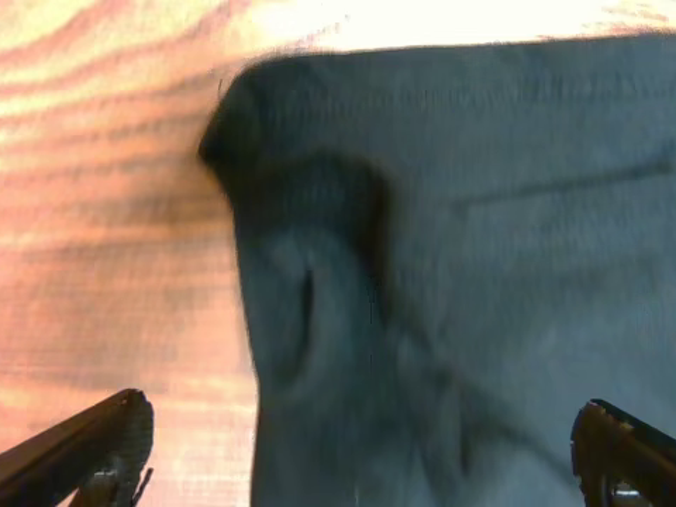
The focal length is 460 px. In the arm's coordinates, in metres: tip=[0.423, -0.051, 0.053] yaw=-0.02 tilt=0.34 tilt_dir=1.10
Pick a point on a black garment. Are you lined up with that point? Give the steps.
Black garment: pixel (526, 206)
Spot straight below the gripper: (336, 327)
Gap right in the picture: about 0.066 m
Gap up in the picture: about 0.041 m
Picture right, in the arm's axes = (cos(yaw), sin(yaw)) = (cos(-0.02), sin(-0.02)) = (1.000, -0.020)
Picture up, in the arm's axes = (-sin(yaw), cos(yaw)) = (0.020, 1.000)
Move = gap right * picture right + gap up * picture up = 0.066 * (1.000, -0.020) + 0.041 * (0.020, 1.000) = (0.067, 0.040) m
New position = tip + move = (0.423, -0.051) + (0.067, 0.040) = (0.490, -0.011) m
Length of the move = sqrt(0.067^2 + 0.040^2) = 0.078 m
Lined up (within 0.02 m)? 0.078 >= 0.02, so no
